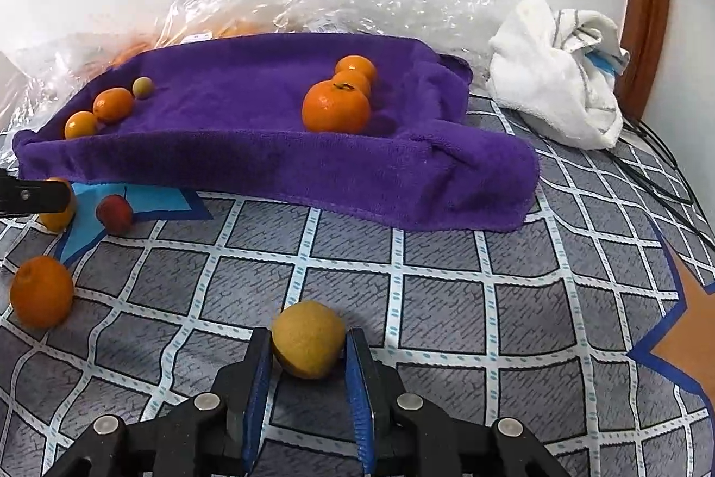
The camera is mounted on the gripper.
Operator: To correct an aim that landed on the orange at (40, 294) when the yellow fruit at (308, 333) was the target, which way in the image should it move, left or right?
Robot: Right
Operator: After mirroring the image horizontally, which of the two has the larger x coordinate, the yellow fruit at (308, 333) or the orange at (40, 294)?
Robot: The orange
